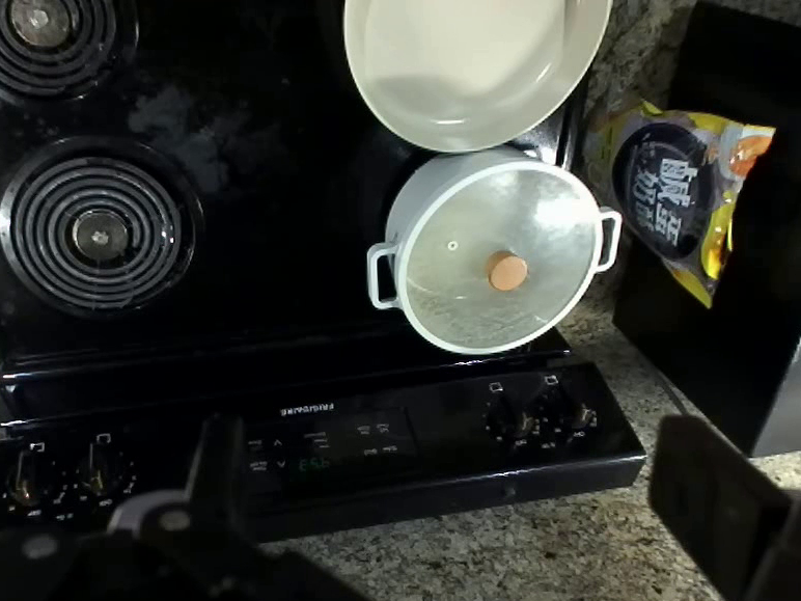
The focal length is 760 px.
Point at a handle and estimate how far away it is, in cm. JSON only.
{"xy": [612, 216], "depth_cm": 87.9}
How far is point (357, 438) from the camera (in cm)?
91.0
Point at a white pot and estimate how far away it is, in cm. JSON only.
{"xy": [493, 206], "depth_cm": 84.5}
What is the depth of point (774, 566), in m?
0.098
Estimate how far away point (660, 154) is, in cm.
85.8
